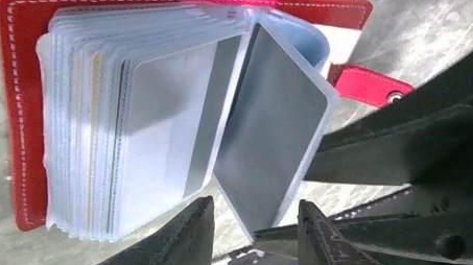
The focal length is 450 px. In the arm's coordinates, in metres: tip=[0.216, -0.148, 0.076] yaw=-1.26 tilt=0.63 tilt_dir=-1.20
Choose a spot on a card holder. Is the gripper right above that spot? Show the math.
Card holder: at (26, 5)
Where the gripper would land: (187, 125)
Gap right in the image ≈ -0.034 m
Gap up in the image ≈ 0.053 m
Image right, in the arm's axes = (cos(yaw), sin(yaw)) = (cos(-1.26), sin(-1.26)) = (0.306, -0.952)
Image up, in the arm's axes = (-sin(yaw), cos(yaw)) = (0.952, 0.306)
Move = gap right × image right + gap up × image up = -0.034 × (0.306, -0.952) + 0.053 × (0.952, 0.306) = (0.040, 0.049) m
Goal = tip + move = (0.216, -0.148) + (0.040, 0.049) = (0.256, -0.099) m
Distance to move = √(0.040² + 0.049²) = 0.063 m
Lined up (within 0.02 m)? 0.063 ≥ 0.02, so no
